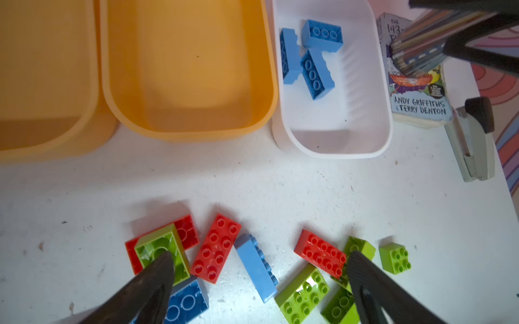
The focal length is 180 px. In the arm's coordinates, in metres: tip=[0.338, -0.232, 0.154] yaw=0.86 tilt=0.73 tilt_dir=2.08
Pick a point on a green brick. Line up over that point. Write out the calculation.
Green brick: pixel (300, 297)
Where the gripper would land: (228, 230)
Error right in the picture ≈ 0.089 m
Error up in the picture ≈ -0.078 m
Picture right, in the arm's axes = (cos(yaw), sin(yaw)) = (cos(0.86), sin(0.86)) = (0.652, 0.758)
Picture up, in the arm's axes = (-sin(yaw), cos(yaw)) = (-0.758, 0.652)
Move = error right × picture right + error up × picture up = 0.089 × (0.652, 0.758) + (-0.078) × (-0.758, 0.652) = (0.117, 0.017) m
Goal = tip + move = (0.338, -0.232) + (0.117, 0.017) = (0.455, -0.215) m
Length of the move = √(0.117² + 0.017²) = 0.118 m
Lined up before moving (within 0.02 m)? 0.118 ≥ 0.02, so no
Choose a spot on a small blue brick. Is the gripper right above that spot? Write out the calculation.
Small blue brick: pixel (321, 36)
Where the gripper would land: (228, 230)
Error right in the picture ≈ 0.140 m
Error up in the picture ≈ 0.274 m
Picture right, in the arm's axes = (cos(yaw), sin(yaw)) = (cos(0.86), sin(0.86)) = (0.652, 0.758)
Picture up, in the arm's axes = (-sin(yaw), cos(yaw)) = (-0.758, 0.652)
Move = error right × picture right + error up × picture up = 0.140 × (0.652, 0.758) + 0.274 × (-0.758, 0.652) = (-0.116, 0.285) m
Goal = tip + move = (0.338, -0.232) + (-0.116, 0.285) = (0.222, 0.053) m
Length of the move = √((-0.116)² + 0.285²) = 0.308 m
Lined up (within 0.02 m)? 0.308 ≥ 0.02, so no
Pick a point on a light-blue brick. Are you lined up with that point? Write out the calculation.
Light-blue brick: pixel (258, 269)
Where the gripper would land: (228, 230)
Error right in the picture ≈ 0.033 m
Error up in the picture ≈ -0.039 m
Picture right, in the arm's axes = (cos(yaw), sin(yaw)) = (cos(0.86), sin(0.86)) = (0.652, 0.758)
Picture up, in the arm's axes = (-sin(yaw), cos(yaw)) = (-0.758, 0.652)
Move = error right × picture right + error up × picture up = 0.033 × (0.652, 0.758) + (-0.039) × (-0.758, 0.652) = (0.051, 0.000) m
Goal = tip + move = (0.338, -0.232) + (0.051, 0.000) = (0.389, -0.232) m
Length of the move = √(0.051² + 0.000²) = 0.051 m
Lined up (within 0.02 m)? 0.051 ≥ 0.02, so no
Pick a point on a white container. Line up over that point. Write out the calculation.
White container: pixel (339, 126)
Where the gripper would land: (228, 230)
Error right in the picture ≈ 0.179 m
Error up in the picture ≈ 0.142 m
Picture right, in the arm's axes = (cos(yaw), sin(yaw)) = (cos(0.86), sin(0.86)) = (0.652, 0.758)
Picture up, in the arm's axes = (-sin(yaw), cos(yaw)) = (-0.758, 0.652)
Move = error right × picture right + error up × picture up = 0.179 × (0.652, 0.758) + 0.142 × (-0.758, 0.652) = (0.009, 0.228) m
Goal = tip + move = (0.338, -0.232) + (0.009, 0.228) = (0.347, -0.004) m
Length of the move = √(0.009² + 0.228²) = 0.228 m
Lined up before moving (within 0.02 m)? 0.228 ≥ 0.02, so no
